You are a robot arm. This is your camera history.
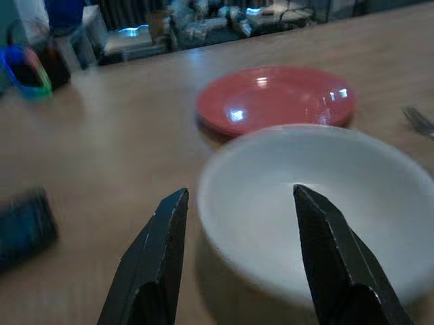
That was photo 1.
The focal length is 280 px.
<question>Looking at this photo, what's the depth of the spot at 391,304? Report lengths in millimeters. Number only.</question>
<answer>62</answer>
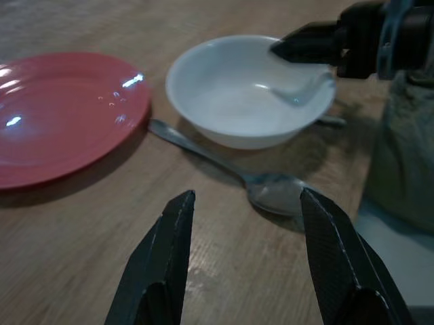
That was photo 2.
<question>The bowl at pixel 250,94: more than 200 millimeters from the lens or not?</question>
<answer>yes</answer>
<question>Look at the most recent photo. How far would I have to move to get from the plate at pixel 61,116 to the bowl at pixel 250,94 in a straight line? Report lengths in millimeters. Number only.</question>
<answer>205</answer>
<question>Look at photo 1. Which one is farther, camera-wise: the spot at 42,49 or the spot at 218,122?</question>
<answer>spot at 42,49</answer>
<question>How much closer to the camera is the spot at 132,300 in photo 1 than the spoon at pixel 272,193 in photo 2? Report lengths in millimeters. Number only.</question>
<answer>169</answer>
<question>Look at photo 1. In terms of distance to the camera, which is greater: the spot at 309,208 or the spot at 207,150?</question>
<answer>spot at 207,150</answer>
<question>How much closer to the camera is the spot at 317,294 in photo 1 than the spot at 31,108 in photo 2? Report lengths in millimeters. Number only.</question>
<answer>213</answer>
